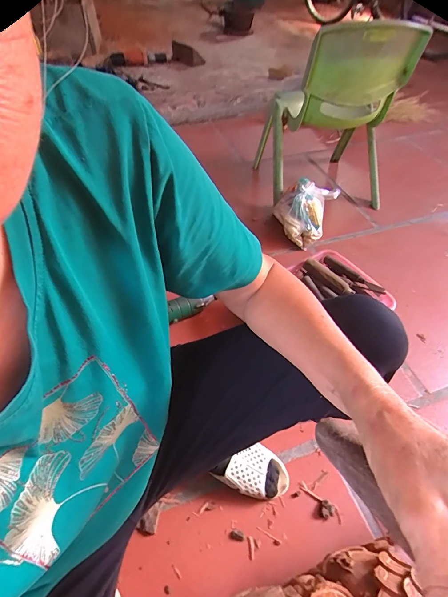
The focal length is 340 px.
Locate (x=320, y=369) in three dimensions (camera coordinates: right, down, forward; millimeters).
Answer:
(81, 60, 283)

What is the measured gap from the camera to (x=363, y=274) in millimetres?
807

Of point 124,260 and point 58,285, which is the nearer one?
point 58,285

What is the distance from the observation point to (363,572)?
0.358 metres

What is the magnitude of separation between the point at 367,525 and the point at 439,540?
20.09 inches

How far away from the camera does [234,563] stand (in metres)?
0.526

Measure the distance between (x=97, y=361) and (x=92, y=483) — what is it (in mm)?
125

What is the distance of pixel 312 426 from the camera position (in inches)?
26.06

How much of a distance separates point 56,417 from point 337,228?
1062 mm

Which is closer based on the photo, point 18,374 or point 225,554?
point 18,374

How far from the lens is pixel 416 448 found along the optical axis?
18.9cm

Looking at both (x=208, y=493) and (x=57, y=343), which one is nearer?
(x=57, y=343)

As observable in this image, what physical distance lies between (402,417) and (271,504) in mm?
465

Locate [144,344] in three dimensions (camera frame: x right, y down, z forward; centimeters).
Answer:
(-6.9, 4.0, 28.9)

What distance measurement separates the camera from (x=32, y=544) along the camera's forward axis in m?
0.246

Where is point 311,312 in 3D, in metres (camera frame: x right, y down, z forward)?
(0.083, 0.013, 0.318)

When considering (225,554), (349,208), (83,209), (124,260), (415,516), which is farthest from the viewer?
(349,208)

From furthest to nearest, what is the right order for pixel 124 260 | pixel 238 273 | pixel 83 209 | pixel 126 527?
1. pixel 126 527
2. pixel 238 273
3. pixel 124 260
4. pixel 83 209

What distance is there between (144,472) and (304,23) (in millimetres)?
2546

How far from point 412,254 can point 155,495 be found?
3.024 ft

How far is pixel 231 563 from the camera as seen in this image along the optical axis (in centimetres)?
52.6

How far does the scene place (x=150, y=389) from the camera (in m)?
0.325

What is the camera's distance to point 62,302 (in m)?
0.217
